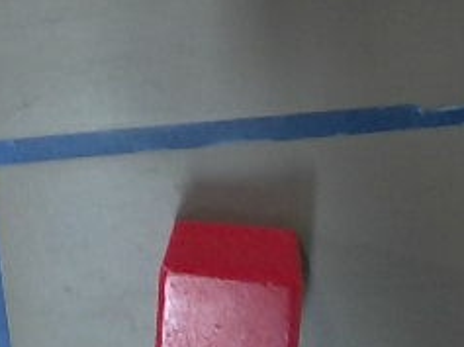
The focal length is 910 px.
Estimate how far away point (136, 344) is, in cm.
36.9
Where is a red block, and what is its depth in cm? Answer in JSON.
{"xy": [230, 283], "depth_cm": 30.5}
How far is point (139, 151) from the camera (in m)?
0.353
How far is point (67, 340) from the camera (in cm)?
37.0
